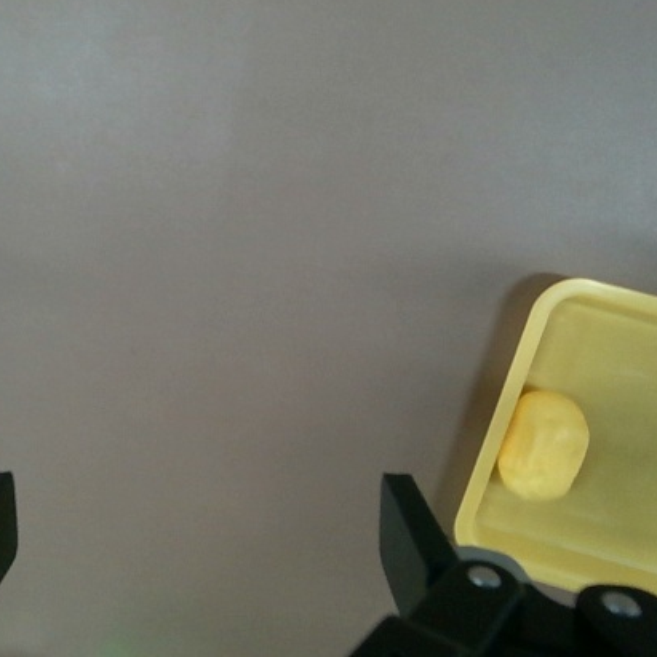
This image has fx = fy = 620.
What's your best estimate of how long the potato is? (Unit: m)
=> 0.090
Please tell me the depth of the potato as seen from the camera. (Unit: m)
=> 0.493
